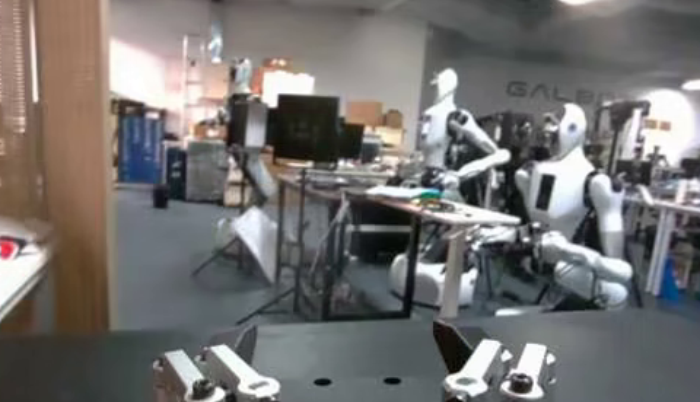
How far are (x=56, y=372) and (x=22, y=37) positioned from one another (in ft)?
3.475

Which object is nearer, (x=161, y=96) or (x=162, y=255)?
(x=162, y=255)

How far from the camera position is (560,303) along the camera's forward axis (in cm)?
208.8

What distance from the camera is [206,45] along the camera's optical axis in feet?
22.034

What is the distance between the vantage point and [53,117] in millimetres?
1171

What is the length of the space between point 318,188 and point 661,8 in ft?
21.904

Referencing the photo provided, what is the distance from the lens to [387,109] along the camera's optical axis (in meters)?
7.091

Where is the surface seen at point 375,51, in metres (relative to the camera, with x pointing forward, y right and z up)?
(6.962, 0.353, 2.128)

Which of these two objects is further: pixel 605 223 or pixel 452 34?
pixel 452 34

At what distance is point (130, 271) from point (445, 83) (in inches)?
98.32

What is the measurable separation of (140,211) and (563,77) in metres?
6.036

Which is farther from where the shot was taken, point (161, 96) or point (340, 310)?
point (161, 96)

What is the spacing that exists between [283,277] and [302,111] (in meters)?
1.526

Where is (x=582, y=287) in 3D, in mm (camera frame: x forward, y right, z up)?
(1933, 925, -347)

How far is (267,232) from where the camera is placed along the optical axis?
3.533 meters

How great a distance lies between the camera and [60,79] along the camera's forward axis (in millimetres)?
1103

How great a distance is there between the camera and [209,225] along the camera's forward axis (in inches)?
195.62

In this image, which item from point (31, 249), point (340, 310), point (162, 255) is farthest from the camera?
point (162, 255)

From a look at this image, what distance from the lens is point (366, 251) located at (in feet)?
13.888

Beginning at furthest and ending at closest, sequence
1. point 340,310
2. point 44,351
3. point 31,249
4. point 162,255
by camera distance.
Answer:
point 162,255, point 340,310, point 31,249, point 44,351

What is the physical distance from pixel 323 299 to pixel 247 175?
172.3 cm

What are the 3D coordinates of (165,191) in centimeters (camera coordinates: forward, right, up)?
(573.5, -225.0, 11.3)

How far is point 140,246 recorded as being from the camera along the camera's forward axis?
3962 millimetres
